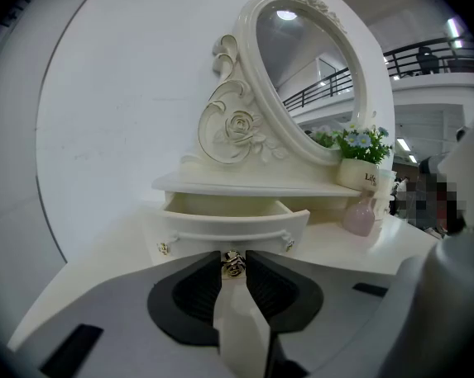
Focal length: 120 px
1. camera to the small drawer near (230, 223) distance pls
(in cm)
9.9
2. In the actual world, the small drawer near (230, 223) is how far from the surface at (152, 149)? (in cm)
26.0
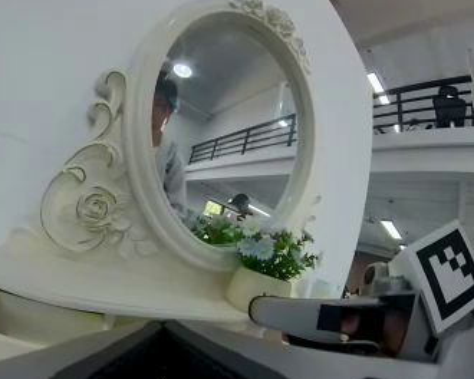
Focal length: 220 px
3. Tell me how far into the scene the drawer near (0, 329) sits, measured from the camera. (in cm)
10.9
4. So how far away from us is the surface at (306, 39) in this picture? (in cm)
66.4
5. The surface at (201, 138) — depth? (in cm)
43.9
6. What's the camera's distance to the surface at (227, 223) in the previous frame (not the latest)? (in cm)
9.8
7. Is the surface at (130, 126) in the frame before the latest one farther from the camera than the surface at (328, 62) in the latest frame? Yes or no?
no
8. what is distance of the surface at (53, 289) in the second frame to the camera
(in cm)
15.8
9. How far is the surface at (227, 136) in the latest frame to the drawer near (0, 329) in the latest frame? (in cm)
50.9
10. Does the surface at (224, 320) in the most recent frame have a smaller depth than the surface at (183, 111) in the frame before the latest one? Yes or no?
no
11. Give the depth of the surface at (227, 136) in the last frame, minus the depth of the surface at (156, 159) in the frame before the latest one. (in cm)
23.4
